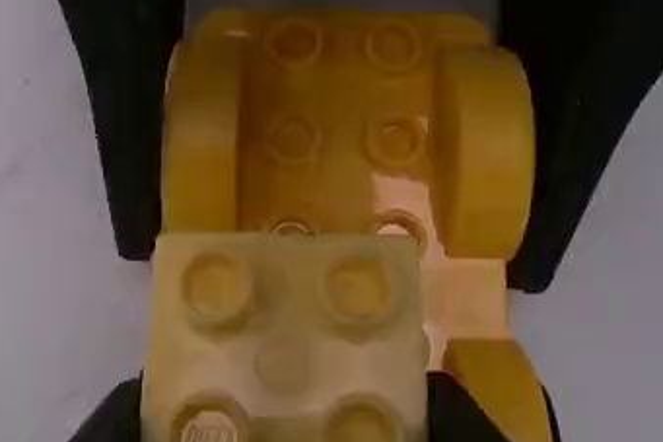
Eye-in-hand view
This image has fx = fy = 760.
Query: Depth to the pale yellow brick near (286, 353), please. Answer in cm. Say it as you would aloud.
Result: Nine centimetres
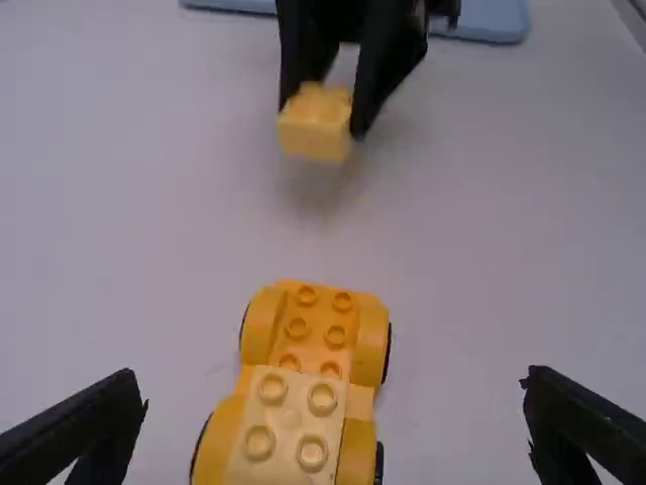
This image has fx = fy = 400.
Query: Depth to the seated block near (289, 428), please. Answer in cm. Say it as you would aloud.
Result: Twelve centimetres
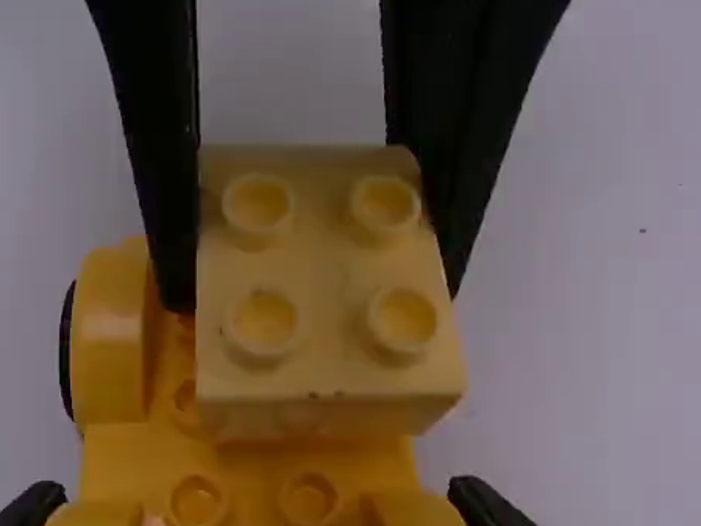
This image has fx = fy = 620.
Query: Depth to the brick near (330, 284), please. Answer in cm. Say it as you would aloud.
Result: Eight centimetres
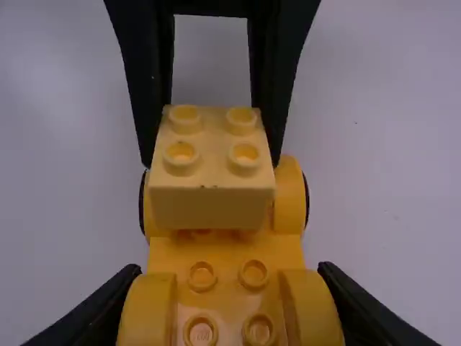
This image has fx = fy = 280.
Query: Depth to the yellow car near (227, 251), please. Answer in cm. Say it as you would aloud.
Result: Nine centimetres
